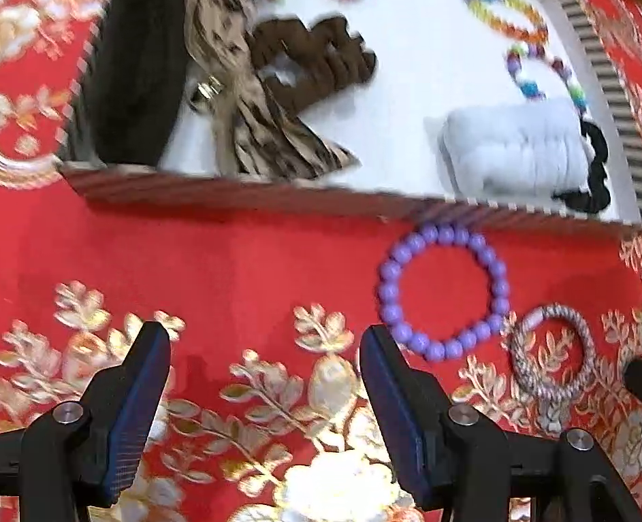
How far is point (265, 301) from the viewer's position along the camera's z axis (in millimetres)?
175

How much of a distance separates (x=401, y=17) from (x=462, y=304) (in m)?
0.181

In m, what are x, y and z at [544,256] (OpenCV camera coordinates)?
(0.128, -0.001, 0.214)

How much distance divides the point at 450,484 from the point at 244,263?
129mm

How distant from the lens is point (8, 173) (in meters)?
0.161

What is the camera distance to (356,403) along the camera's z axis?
173 mm

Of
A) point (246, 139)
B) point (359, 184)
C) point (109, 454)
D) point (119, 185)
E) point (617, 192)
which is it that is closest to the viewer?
point (109, 454)

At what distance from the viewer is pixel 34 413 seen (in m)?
0.141

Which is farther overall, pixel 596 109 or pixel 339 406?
pixel 596 109

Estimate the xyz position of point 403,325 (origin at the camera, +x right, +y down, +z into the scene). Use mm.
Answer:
(36, 28, 179)

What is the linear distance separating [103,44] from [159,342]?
0.127 metres

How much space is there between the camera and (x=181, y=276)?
0.557ft

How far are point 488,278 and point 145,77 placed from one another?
0.594 ft

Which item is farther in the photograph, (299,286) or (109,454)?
(299,286)

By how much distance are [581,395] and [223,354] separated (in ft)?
0.652

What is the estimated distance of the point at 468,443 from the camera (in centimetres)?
7.4

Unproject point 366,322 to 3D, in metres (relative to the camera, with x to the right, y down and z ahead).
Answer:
(0.020, 0.027, 0.182)

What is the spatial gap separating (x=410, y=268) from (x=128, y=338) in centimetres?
12.8

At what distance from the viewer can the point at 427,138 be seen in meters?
0.212

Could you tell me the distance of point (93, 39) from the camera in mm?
146

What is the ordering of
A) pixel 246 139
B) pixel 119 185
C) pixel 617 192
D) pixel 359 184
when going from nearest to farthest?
1. pixel 119 185
2. pixel 246 139
3. pixel 359 184
4. pixel 617 192

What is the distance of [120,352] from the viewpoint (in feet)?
0.514
